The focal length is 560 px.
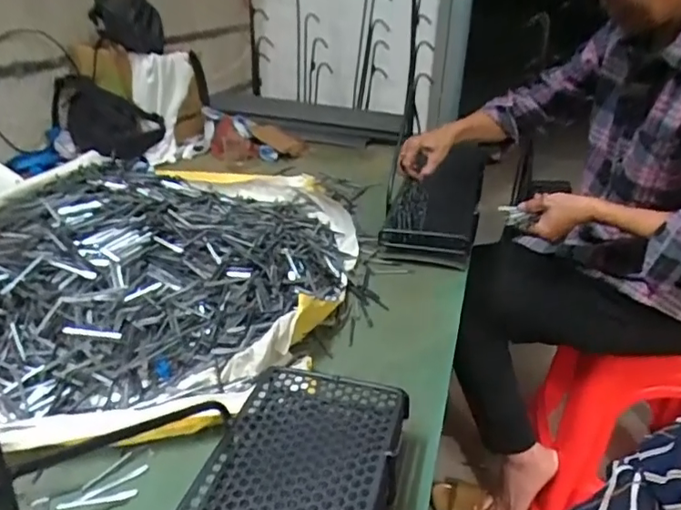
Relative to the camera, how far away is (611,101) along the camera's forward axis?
99.3cm

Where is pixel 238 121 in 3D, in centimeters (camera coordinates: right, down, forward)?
(-29.1, -37.9, 158.3)

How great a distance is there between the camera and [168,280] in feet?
2.593

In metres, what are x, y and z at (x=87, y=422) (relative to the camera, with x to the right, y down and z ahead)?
(-0.255, 0.169, 0.563)

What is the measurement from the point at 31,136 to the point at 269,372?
116.9 centimetres

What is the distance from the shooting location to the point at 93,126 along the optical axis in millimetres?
1432

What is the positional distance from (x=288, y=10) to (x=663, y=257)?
1.892 m

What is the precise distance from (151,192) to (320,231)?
29.6cm

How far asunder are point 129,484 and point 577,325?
0.759 metres

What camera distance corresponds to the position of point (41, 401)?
60.9 cm

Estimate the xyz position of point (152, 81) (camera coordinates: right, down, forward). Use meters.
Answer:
(-0.460, -0.425, 1.363)

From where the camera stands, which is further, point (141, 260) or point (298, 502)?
point (141, 260)

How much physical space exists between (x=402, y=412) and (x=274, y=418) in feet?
0.399

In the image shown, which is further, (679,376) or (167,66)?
(167,66)

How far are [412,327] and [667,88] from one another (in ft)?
1.764

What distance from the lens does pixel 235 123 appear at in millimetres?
1567

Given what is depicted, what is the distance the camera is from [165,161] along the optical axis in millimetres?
1452

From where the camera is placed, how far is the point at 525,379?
128.5 centimetres

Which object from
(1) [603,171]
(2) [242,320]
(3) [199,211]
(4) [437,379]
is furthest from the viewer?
(1) [603,171]

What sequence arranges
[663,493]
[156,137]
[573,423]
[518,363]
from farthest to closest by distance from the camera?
[156,137]
[518,363]
[573,423]
[663,493]

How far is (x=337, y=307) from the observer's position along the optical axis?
2.574 feet

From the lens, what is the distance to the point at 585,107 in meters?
1.155

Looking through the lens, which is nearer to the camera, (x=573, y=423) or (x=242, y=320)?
(x=242, y=320)
